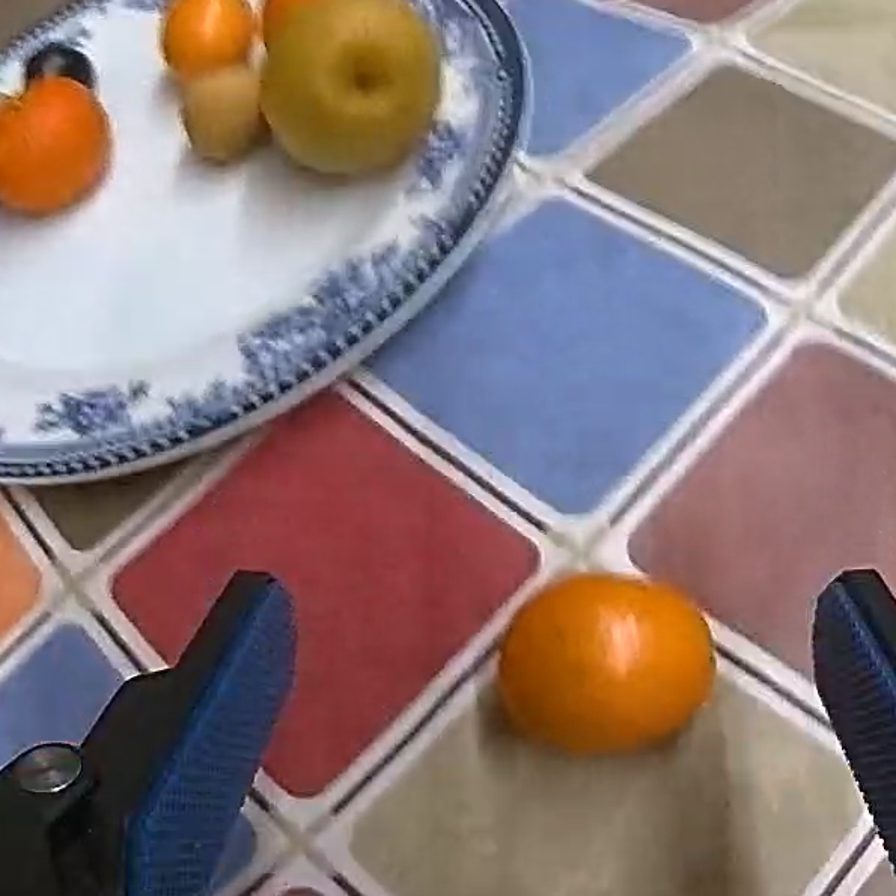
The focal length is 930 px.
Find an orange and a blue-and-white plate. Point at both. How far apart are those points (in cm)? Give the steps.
Orange: pixel (603, 664), depth ≈ 13.5 cm
Blue-and-white plate: pixel (127, 332), depth ≈ 21.2 cm
Gap in the image plane ≈ 12.4 cm
Depth gap = 21.2 - 13.5 = 7.7 cm
Straight-line distance = √(gap in the image plane² + depth gap²) = √(12.4² + 7.7²) = 14.6 cm
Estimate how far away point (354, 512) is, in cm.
18.2
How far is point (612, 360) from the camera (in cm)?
20.0
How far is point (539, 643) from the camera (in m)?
0.139
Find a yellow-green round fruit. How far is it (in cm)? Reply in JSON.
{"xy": [353, 67], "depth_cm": 21.0}
